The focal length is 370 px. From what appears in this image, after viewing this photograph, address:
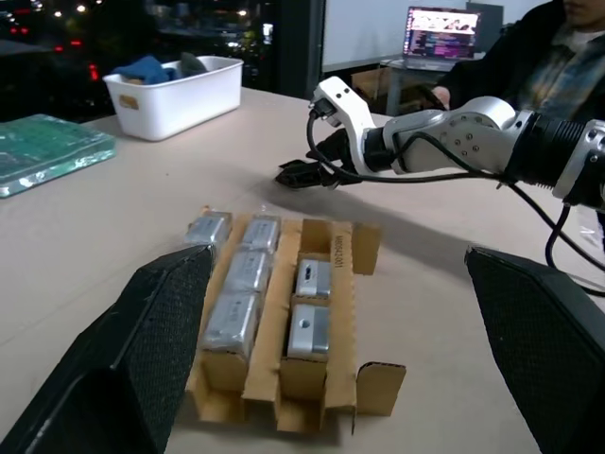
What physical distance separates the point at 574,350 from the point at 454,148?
29.1cm

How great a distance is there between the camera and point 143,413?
2.41 inches

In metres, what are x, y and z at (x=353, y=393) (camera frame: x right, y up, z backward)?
(0.026, -0.086, -0.195)

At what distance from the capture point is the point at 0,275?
1.038 feet

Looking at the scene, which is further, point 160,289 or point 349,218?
point 349,218

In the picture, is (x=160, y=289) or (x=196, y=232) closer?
(x=160, y=289)

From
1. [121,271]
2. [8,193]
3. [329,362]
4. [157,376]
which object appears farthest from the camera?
[8,193]

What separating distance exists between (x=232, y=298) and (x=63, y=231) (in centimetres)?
24.9

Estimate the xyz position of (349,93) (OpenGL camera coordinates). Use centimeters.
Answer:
(4.8, 14.3, -38.9)

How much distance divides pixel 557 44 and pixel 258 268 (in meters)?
1.093

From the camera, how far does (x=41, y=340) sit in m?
0.263

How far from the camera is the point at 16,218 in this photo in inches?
15.54

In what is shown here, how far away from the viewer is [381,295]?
316 mm

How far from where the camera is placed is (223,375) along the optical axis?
0.216 metres

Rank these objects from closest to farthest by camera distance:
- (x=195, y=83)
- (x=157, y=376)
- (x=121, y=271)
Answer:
1. (x=157, y=376)
2. (x=121, y=271)
3. (x=195, y=83)

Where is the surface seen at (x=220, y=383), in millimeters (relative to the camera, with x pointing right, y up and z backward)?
(-49, -91, -221)

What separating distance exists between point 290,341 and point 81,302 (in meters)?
0.190

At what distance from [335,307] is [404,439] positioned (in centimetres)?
8.6

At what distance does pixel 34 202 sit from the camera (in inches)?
16.66

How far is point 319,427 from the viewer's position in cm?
21.4

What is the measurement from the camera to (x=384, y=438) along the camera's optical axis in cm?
21.5

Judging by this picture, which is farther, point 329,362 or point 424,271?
point 424,271

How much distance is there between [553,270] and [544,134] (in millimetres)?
257
